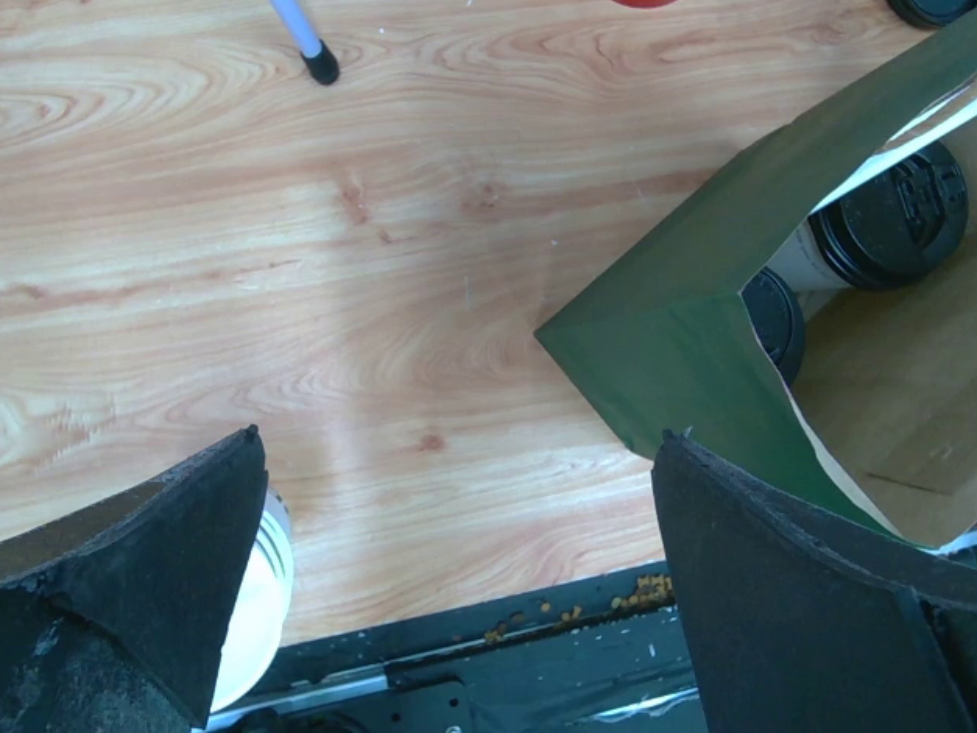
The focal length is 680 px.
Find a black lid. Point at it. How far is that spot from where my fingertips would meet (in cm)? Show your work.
Where the fingertips would meet: at (459, 444), depth ≈ 14.9 cm
Black lid: at (892, 226), depth ≈ 34.8 cm
Forward = object depth - fingertip depth = 34.8 - 14.9 = 19.9 cm
Right of the fingertips ≈ 22.4 cm
Down from the fingertips ≈ -9.0 cm
Total distance = √(forward² + right² + down²) = √(19.9² + 22.4² + (-9.0)²) = 31.3 cm
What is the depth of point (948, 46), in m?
0.250
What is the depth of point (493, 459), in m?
0.466
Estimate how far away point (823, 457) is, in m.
0.222
